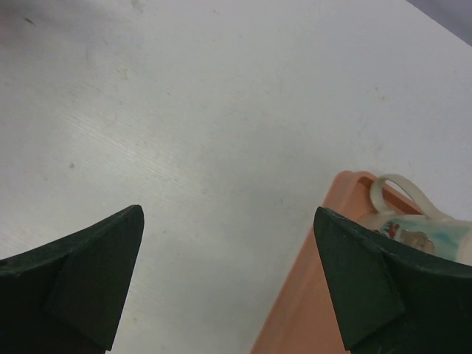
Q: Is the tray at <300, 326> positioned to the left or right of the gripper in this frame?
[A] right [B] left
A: A
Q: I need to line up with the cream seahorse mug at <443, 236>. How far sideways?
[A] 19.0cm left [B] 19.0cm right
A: B
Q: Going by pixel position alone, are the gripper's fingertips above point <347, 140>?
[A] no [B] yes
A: A
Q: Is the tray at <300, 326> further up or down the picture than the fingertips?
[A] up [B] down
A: B
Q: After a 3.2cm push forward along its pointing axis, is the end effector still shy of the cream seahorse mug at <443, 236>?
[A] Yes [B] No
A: A
